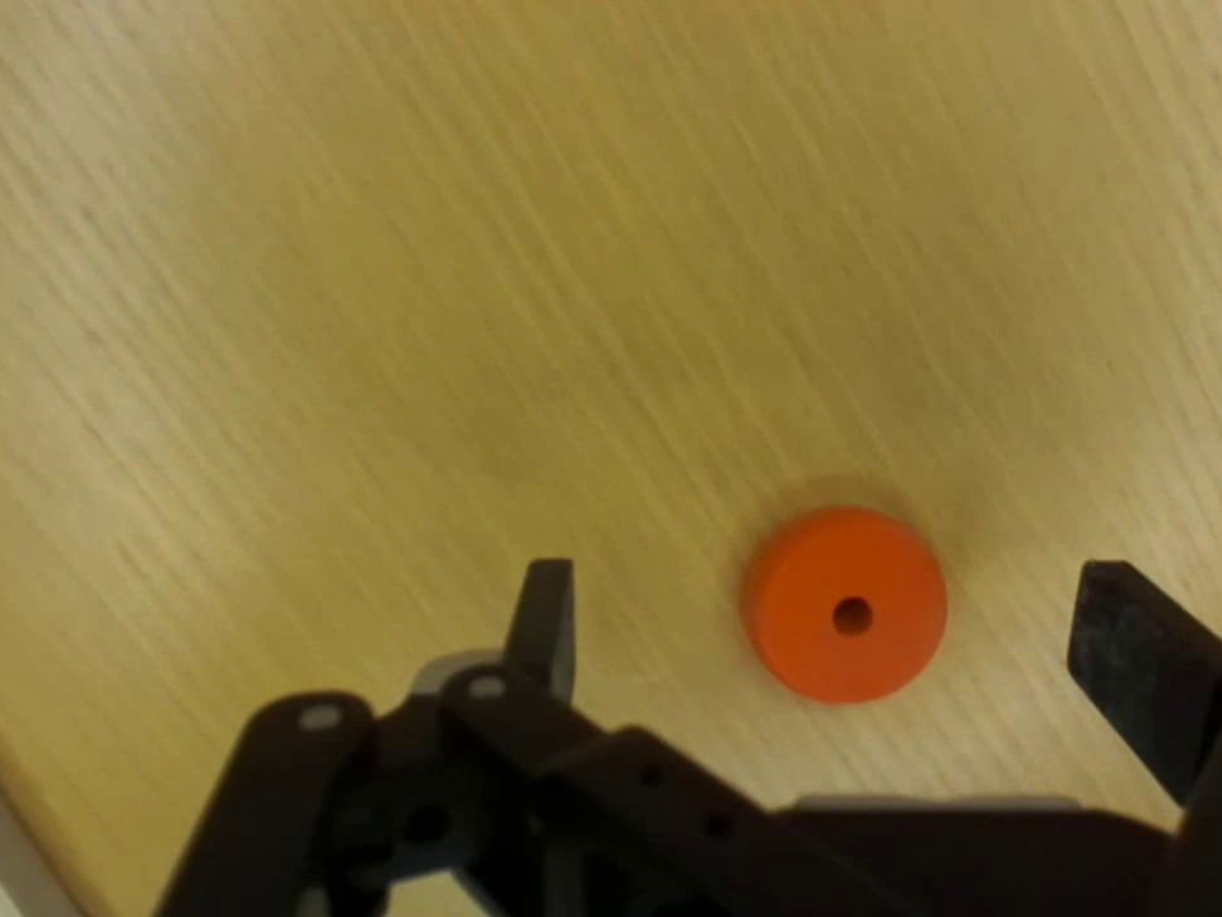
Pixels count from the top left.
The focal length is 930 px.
How far is the orange circle at 845,580 from me, looking through this camera in cm?
17.0 cm
The orange circle at 845,580: how wide in cm?
3.8 cm
